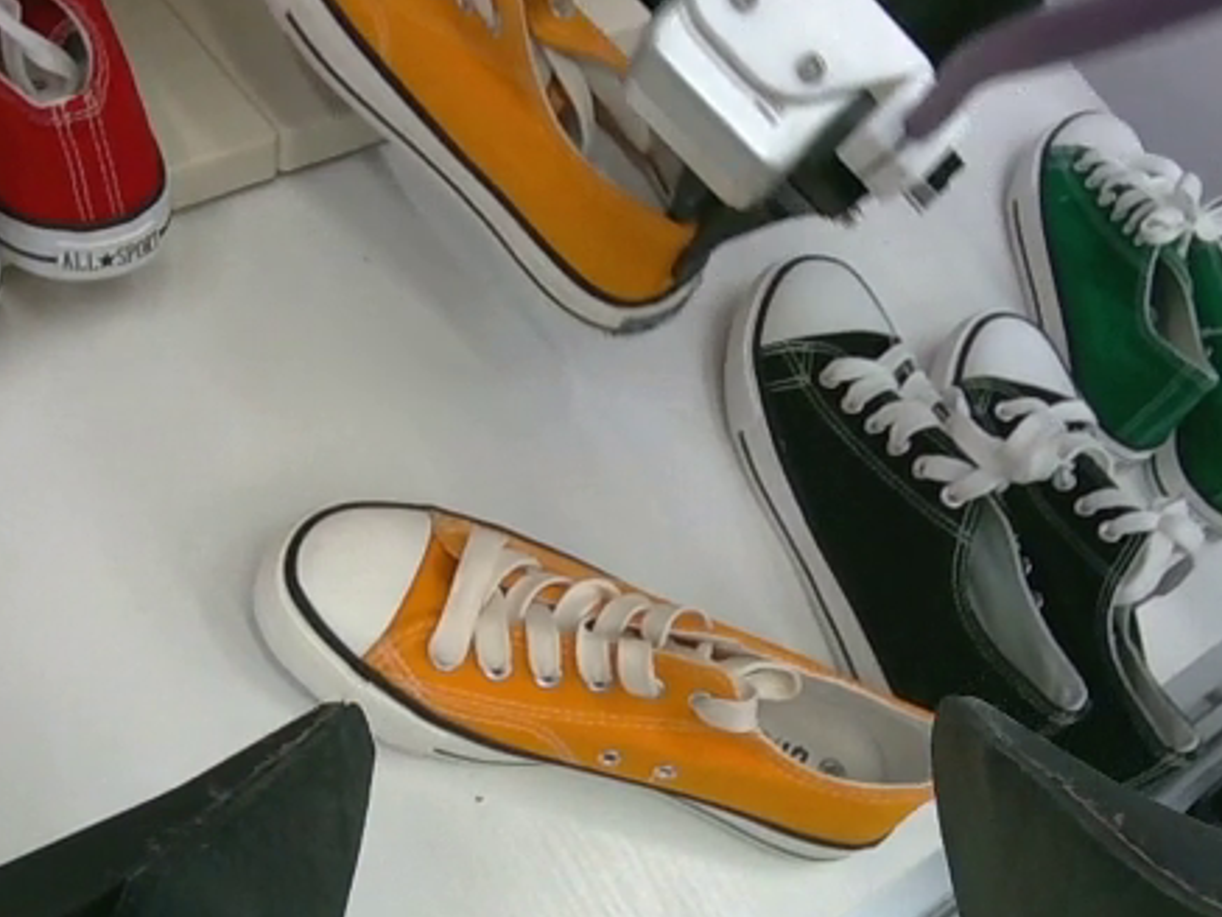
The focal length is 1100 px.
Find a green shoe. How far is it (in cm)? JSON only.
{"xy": [1103, 211], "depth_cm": 60.5}
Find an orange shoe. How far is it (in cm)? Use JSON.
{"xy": [487, 650], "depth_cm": 35.5}
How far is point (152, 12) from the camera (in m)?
0.460
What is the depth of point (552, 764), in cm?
37.5
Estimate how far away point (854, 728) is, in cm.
39.5
